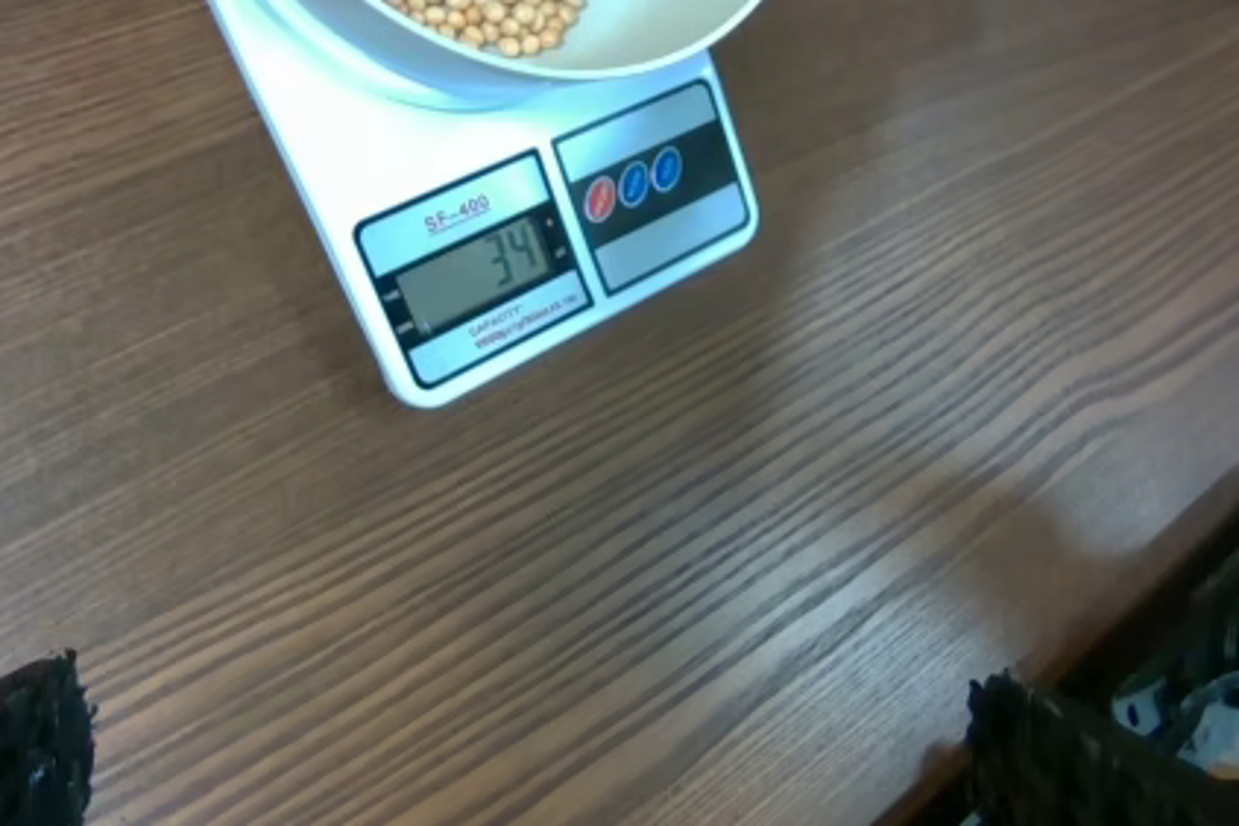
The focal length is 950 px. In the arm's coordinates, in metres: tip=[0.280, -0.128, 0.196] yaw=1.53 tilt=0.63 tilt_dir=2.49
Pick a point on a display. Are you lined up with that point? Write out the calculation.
Display: at (496, 265)
Where the gripper would land if lowered straight down: (282, 521)
Error right in the image ~ 0.062 m
Error up in the image ~ 0.082 m
Image right, in the arm's axes = (cos(yaw), sin(yaw)) = (cos(1.53), sin(1.53)) = (0.041, 0.999)
Image up, in the arm's axes = (-sin(yaw), cos(yaw)) = (-0.999, 0.041)
Move = error right * image right + error up * image up = 0.062 * (0.041, 0.999) + 0.082 * (-0.999, 0.041) = (-0.079, 0.065) m
Goal = tip + move = (0.280, -0.128) + (-0.079, 0.065) = (0.201, -0.063) m
Length of the move = sqrt((-0.079)**2 + 0.065**2) = 0.102 m
Lined up (within 0.02 m)? 0.102 >= 0.02, so no
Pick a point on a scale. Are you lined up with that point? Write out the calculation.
Scale: at (514, 209)
Where the gripper would land if lowered straight down: (282, 521)
Error right in the image ~ 0.067 m
Error up in the image ~ 0.099 m
Image right, in the arm's axes = (cos(yaw), sin(yaw)) = (cos(1.53), sin(1.53)) = (0.041, 0.999)
Image up, in the arm's axes = (-sin(yaw), cos(yaw)) = (-0.999, 0.041)
Move = error right * image right + error up * image up = 0.067 * (0.041, 0.999) + 0.099 * (-0.999, 0.041) = (-0.096, 0.071) m
Goal = tip + move = (0.280, -0.128) + (-0.096, 0.071) = (0.184, -0.057) m
Length of the move = sqrt((-0.096)**2 + 0.071**2) = 0.119 m
Lined up (within 0.02 m)? 0.119 >= 0.02, so no
